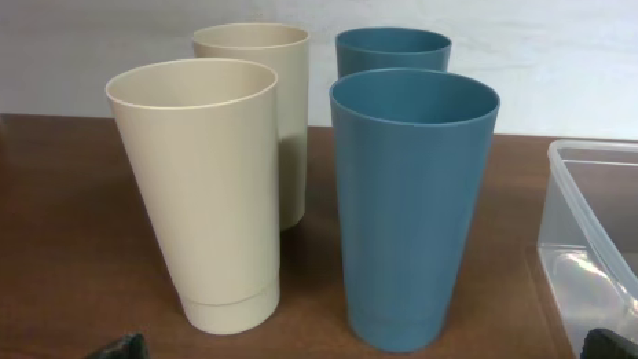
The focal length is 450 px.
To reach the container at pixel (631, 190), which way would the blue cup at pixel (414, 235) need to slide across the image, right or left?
right

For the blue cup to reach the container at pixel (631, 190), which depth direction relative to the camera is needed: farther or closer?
farther

